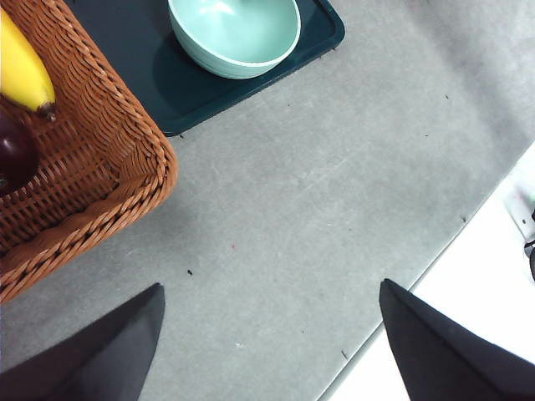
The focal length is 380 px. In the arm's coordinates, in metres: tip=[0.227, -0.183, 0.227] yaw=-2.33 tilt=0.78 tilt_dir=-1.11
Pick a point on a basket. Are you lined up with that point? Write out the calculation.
Basket: pixel (93, 167)
Spot straight below the gripper: (195, 324)
Gap right in the picture ~ -0.090 m
Gap up in the picture ~ 0.116 m
Picture right, in the arm's axes = (cos(yaw), sin(yaw)) = (cos(-2.33), sin(-2.33)) = (-0.688, -0.725)
Picture up, in the arm's axes = (-sin(yaw), cos(yaw)) = (0.725, -0.688)
Move = gap right * picture right + gap up * picture up = -0.090 * (-0.688, -0.725) + 0.116 * (0.725, -0.688) = (0.146, -0.015) m
Target = tip + move = (0.227, -0.183) + (0.146, -0.015) = (0.373, -0.198) m
Length of the move = sqrt(0.146**2 + (-0.015)**2) = 0.147 m
Lined up (within 0.02 m)? 0.147 >= 0.02, so no
